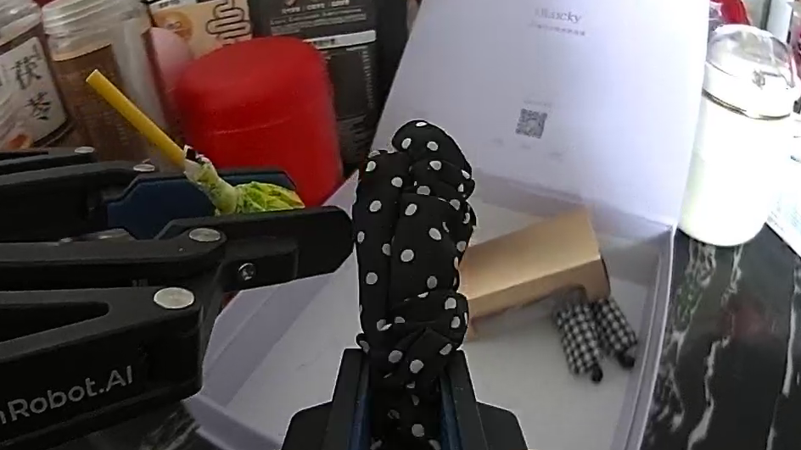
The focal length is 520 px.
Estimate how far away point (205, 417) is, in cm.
24.8
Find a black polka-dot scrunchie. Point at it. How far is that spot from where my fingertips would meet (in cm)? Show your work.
Where the fingertips would meet: at (407, 371), depth ≈ 12.9 cm
Black polka-dot scrunchie: at (411, 213), depth ≈ 12.0 cm
Forward = object depth - fingertip depth = 12.0 - 12.9 = -0.9 cm
Right of the fingertips ≈ 0.1 cm
Down from the fingertips ≈ -4.0 cm
Straight-line distance = √(forward² + right² + down²) = √((-0.9)² + 0.1² + (-4.0)²) = 4.1 cm
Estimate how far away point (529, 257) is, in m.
0.290
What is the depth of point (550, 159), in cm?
33.5
